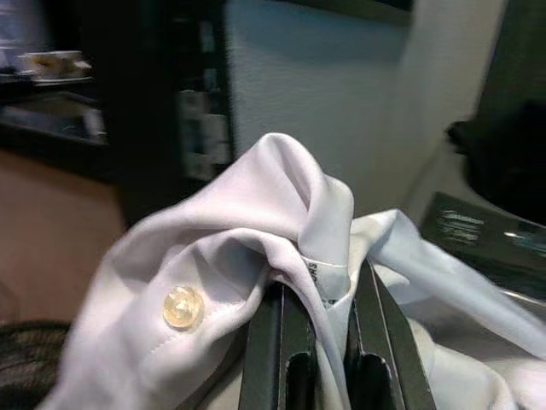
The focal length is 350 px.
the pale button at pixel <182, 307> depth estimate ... 86 mm
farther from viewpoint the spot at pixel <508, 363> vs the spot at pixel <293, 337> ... The spot at pixel <508, 363>
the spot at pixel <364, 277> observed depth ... 82 mm
